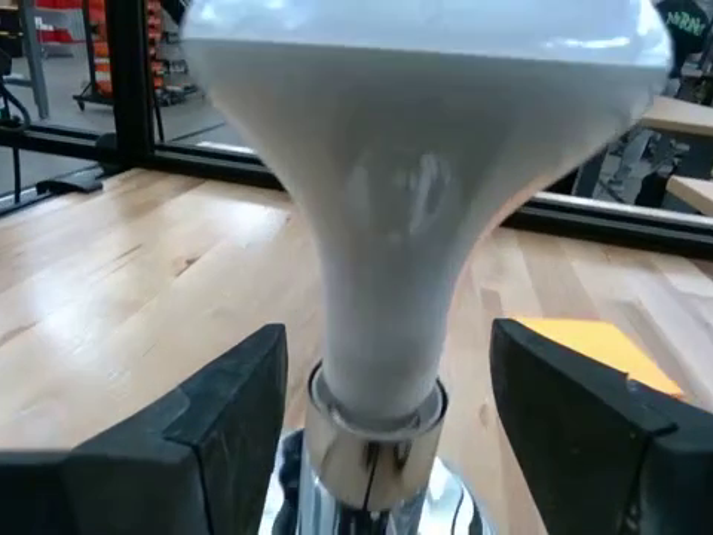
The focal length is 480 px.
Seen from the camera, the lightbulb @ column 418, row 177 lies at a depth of seventy-two millimetres.
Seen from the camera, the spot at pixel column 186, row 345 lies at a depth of two hundred sixty-eight millimetres.
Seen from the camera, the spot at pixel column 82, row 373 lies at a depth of two hundred thirty-eight millimetres.
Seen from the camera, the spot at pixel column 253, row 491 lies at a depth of seventy-nine millimetres.
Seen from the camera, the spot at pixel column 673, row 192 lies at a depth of eight hundred sixty millimetres.
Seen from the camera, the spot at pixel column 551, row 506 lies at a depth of eighty-one millimetres.
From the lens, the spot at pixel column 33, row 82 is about three thousand three hundred thirty-six millimetres away.
